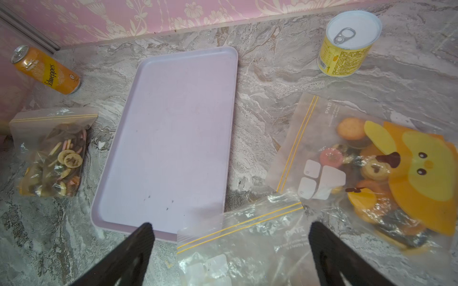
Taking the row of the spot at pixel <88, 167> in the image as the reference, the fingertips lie below it.
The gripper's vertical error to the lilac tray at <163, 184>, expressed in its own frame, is 12 cm down.
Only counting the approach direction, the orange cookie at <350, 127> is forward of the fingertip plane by 17 cm.
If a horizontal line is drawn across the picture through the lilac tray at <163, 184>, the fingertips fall below it.
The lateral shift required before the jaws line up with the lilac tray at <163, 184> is 13 cm left.
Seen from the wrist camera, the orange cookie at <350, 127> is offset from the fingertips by 19 cm right.
